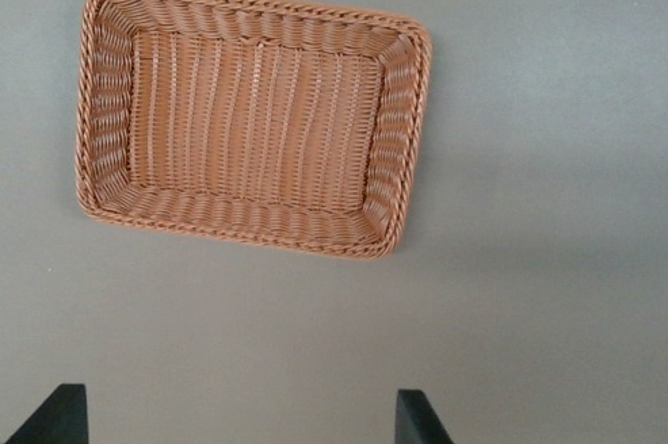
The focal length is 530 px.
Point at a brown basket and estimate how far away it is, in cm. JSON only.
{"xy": [245, 118], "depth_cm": 57.1}
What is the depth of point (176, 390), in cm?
63.7
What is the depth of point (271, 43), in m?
0.551
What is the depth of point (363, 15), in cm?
49.3
